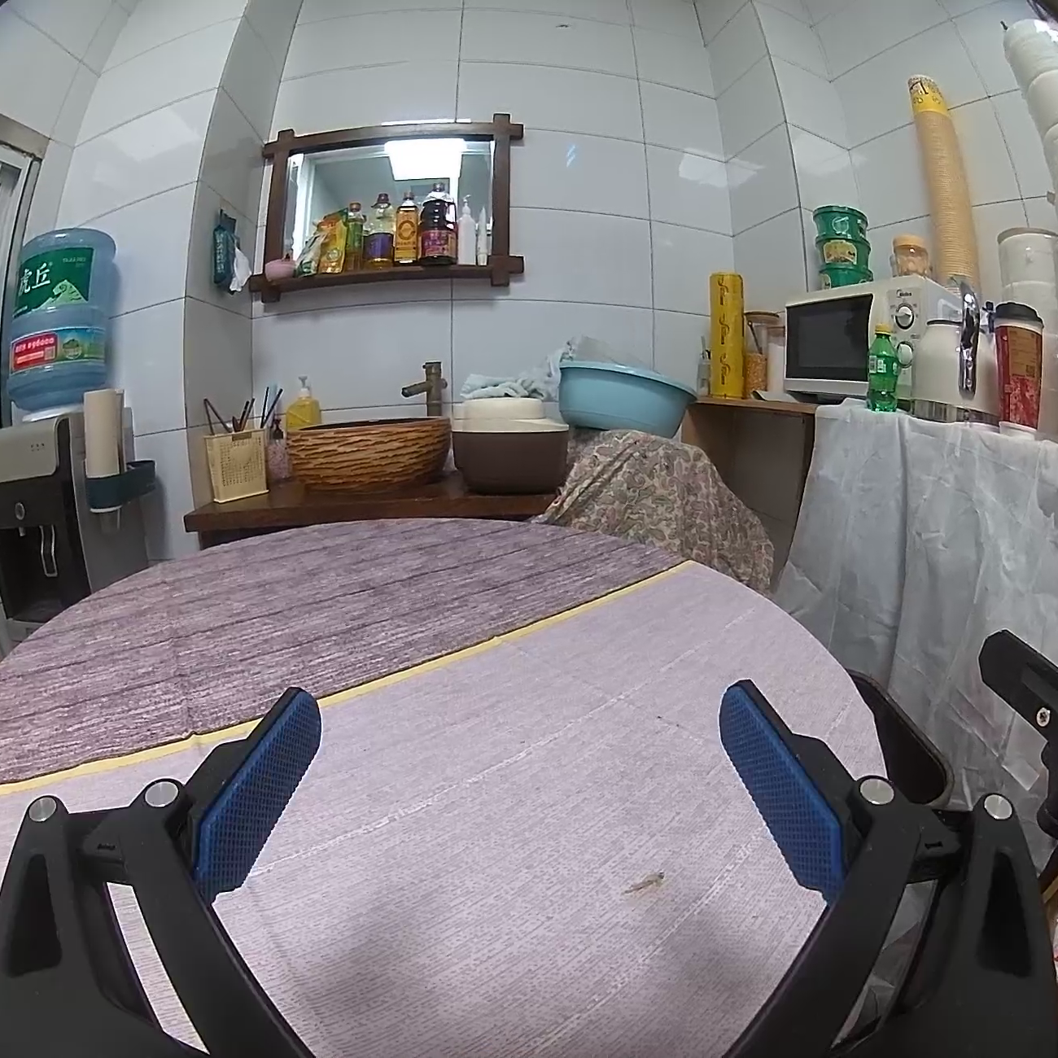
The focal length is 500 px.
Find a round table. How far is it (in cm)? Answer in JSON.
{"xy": [438, 652], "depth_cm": 37.4}
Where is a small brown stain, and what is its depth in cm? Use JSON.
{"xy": [645, 884], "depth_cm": 17.4}
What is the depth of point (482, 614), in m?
0.441
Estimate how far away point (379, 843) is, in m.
0.195
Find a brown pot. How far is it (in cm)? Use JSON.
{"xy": [511, 456], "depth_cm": 92.1}
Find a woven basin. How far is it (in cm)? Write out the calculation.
Pixel: (369, 452)
Edge pixels: (367, 421), (372, 493)
Apparent size = sqrt((372 - 367)**2 + (493 - 421)**2) = 72 px
True size ~ 14.3 cm
Depth = focal length * true size / apparent size = 500 * 14.3 / 72 = 99.3 cm
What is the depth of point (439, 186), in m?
1.090
